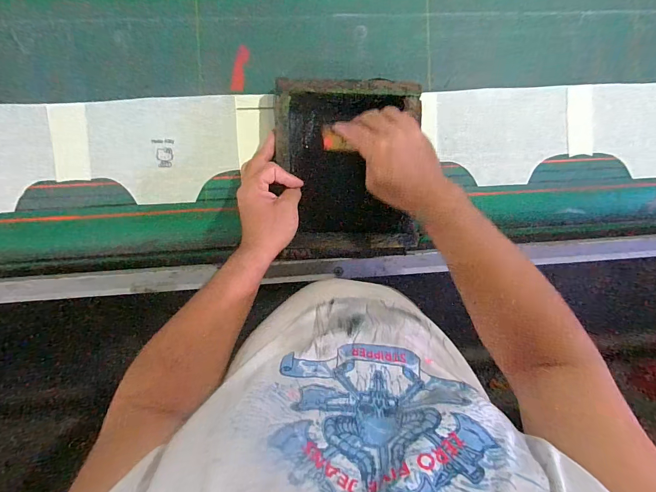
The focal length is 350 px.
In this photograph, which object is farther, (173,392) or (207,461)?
(173,392)

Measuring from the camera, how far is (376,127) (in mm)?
432

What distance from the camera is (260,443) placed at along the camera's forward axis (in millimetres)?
255

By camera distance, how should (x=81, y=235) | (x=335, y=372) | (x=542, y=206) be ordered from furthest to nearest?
(x=542, y=206), (x=81, y=235), (x=335, y=372)

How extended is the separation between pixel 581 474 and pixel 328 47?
0.574 m

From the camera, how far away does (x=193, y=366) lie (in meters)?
0.407

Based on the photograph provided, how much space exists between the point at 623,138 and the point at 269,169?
1.919 feet

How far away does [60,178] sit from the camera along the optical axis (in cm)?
51.2

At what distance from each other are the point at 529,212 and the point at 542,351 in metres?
0.307

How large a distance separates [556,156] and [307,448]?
0.583 meters

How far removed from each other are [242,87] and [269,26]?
109mm

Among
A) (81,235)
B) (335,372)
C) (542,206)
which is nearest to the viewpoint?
(335,372)

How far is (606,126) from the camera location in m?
0.579

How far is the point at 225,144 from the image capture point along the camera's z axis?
1.731 ft

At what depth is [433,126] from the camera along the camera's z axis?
0.551 metres

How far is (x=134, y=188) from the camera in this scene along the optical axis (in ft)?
1.707

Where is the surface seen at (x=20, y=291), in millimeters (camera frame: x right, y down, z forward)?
(-490, 73, 556)

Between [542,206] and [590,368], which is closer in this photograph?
[590,368]

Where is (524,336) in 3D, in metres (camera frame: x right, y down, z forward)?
(0.210, 0.097, 0.374)

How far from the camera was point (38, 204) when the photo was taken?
51.2 centimetres

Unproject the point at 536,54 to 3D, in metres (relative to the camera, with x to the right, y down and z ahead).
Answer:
(0.336, -0.308, 0.562)

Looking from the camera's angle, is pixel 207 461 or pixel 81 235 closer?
pixel 207 461

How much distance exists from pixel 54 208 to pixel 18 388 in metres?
0.888
